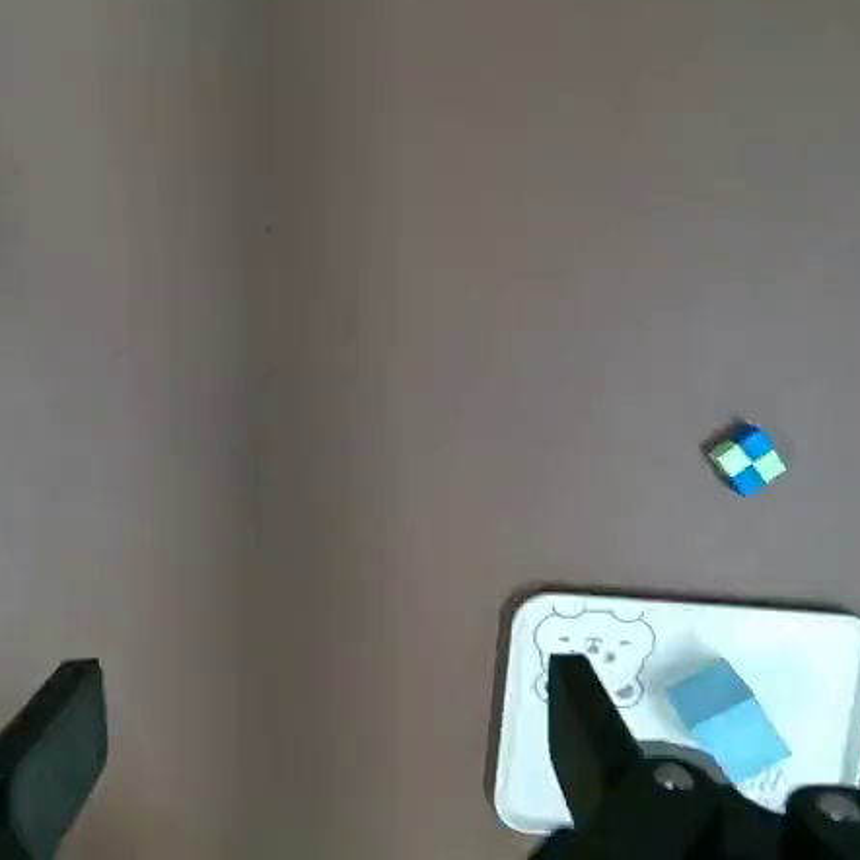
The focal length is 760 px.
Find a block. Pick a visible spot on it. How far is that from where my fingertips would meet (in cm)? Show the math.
Where the fingertips would meet: at (332, 660), depth ≈ 15.6 cm
Block: at (715, 703), depth ≈ 58.9 cm
Ahead = object depth - fingertip depth = 58.9 - 15.6 = 43.3 cm
Right of the fingertips ≈ 27.7 cm
Down from the fingertips ≈ 18.7 cm
Total distance = sqrt(ahead^2 + right^2 + down^2) = sqrt(43.3^2 + 27.7^2 + 18.7^2) = 54.7 cm
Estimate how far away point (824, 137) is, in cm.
56.7
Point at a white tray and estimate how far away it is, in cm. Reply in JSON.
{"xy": [810, 664], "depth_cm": 62.5}
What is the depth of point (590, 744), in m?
0.109
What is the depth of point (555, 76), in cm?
56.8
